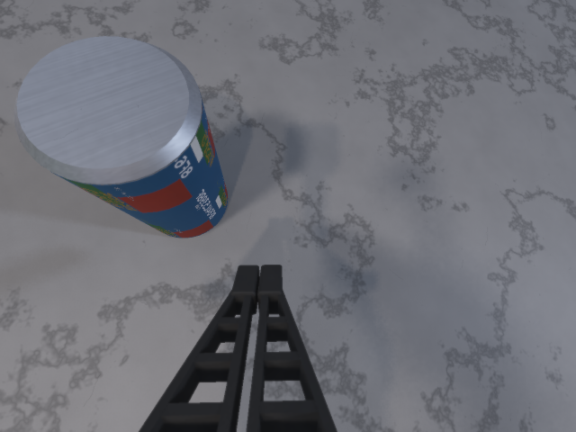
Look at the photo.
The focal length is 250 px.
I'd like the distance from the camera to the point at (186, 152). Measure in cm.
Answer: Looks like 9.8 centimeters.
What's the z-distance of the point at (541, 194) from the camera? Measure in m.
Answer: It's 0.263 meters away.
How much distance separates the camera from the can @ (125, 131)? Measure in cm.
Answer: Roughly 9.0 centimeters.
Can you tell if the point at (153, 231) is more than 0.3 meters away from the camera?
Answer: No
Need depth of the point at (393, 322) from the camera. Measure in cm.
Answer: Looks like 20.7 centimeters.
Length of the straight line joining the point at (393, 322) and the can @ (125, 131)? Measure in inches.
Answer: About 8.8 inches, straight-line.
